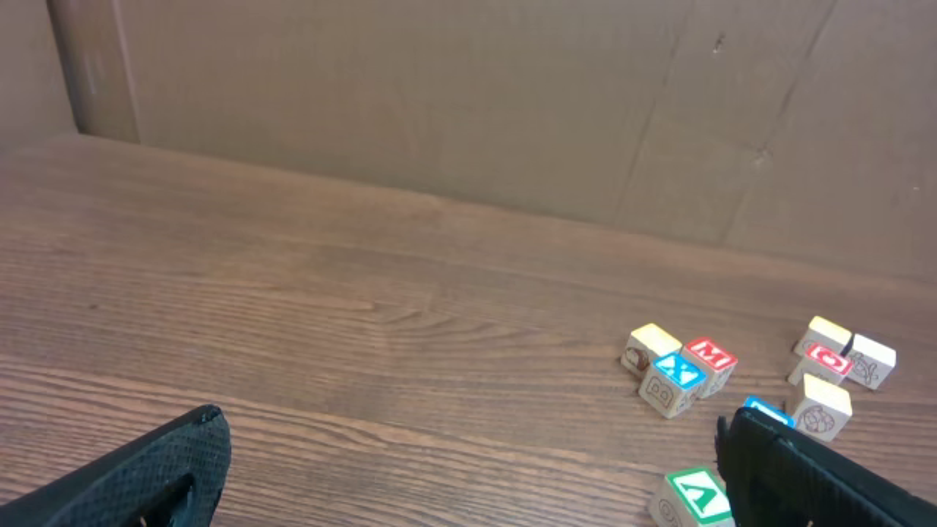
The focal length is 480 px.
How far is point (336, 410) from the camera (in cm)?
29.9
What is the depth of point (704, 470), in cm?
26.7
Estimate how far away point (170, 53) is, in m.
0.578
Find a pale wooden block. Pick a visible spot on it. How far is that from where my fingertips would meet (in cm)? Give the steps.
Where the fingertips would meet: at (465, 433), depth ≈ 9.5 cm
Pale wooden block: at (652, 343), depth ≈ 36.2 cm
Forward = object depth - fingertip depth = 36.2 - 9.5 = 26.7 cm
Right of the fingertips ≈ 13.9 cm
Down from the fingertips ≈ 2.6 cm
Distance = √(forward² + right² + down²) = √(26.7² + 13.9² + 2.6²) = 30.2 cm
